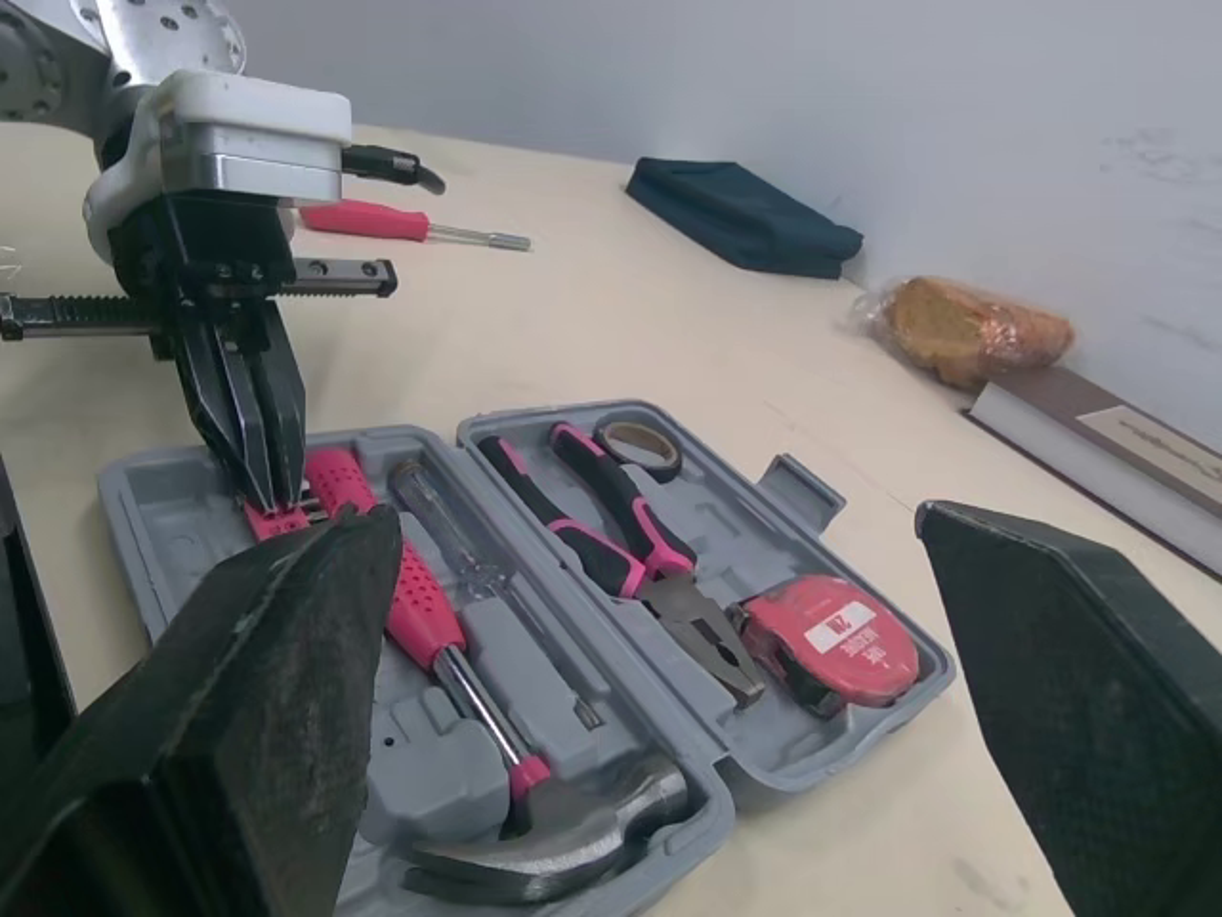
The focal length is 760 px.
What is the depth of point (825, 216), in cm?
86.7
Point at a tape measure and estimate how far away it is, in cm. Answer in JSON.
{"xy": [816, 631], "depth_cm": 27.1}
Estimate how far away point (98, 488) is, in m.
0.23
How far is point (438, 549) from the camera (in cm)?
26.9
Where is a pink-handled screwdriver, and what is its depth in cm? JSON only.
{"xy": [358, 224], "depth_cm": 51.2}
